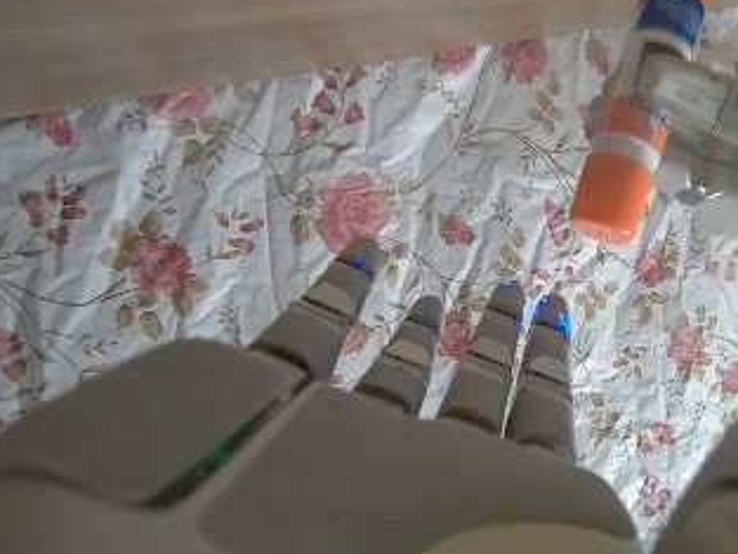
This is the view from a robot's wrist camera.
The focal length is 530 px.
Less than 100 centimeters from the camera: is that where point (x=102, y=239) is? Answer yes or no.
Yes
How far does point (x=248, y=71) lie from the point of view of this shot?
I'd say 56.0 centimeters.
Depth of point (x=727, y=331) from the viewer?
Its depth is about 63.1 centimeters.
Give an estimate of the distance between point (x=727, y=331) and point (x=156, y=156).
My estimate is 70.9 centimeters.
